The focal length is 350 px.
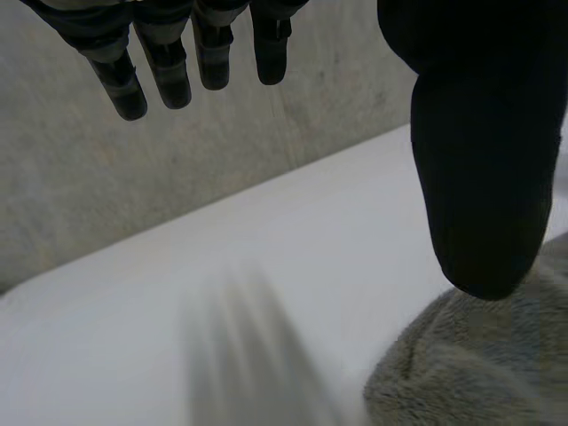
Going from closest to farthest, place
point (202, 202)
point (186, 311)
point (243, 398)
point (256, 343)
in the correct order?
point (243, 398) < point (256, 343) < point (186, 311) < point (202, 202)

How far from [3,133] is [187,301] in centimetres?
40.5

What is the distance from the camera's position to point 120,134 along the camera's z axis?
571mm

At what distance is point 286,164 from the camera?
0.68m

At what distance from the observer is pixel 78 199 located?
0.58m

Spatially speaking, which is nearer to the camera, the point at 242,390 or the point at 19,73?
the point at 242,390

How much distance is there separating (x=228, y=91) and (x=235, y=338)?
0.44m

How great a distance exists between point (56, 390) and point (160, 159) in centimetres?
38.2

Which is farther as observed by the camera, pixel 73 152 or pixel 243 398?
pixel 73 152

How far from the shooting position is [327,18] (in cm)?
61.5

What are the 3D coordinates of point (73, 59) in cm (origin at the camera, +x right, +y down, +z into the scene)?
(-31.7, -23.4, 51.7)

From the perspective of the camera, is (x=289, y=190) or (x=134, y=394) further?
(x=289, y=190)

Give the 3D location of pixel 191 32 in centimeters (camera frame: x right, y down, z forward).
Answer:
(-14.9, -29.3, 55.3)

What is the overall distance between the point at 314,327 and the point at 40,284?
49.6cm

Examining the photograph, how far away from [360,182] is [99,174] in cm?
43.0

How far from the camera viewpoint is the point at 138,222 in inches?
24.67

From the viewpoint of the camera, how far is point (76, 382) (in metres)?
0.33

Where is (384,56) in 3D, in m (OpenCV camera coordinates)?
(0.194, -0.311, 0.674)

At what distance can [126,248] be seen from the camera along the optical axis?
0.59 metres

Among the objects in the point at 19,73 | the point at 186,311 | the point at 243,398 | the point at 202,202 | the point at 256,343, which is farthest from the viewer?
the point at 202,202

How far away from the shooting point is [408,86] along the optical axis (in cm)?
71.2

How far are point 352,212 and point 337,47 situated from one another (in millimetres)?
354

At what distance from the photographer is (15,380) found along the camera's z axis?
14.14 inches
